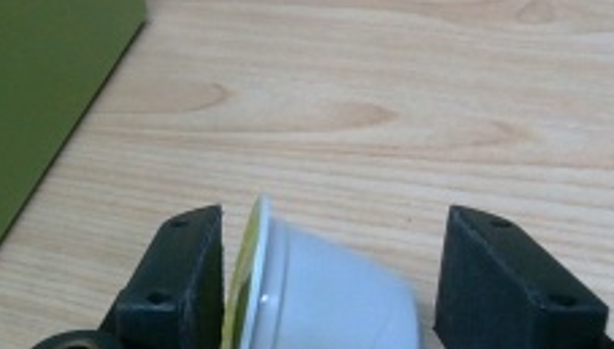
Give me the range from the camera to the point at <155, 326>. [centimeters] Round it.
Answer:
7 cm
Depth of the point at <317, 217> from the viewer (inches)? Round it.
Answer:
6 in
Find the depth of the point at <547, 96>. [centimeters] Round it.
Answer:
18 cm
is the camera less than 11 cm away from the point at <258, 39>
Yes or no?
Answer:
no
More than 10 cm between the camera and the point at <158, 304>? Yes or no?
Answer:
no
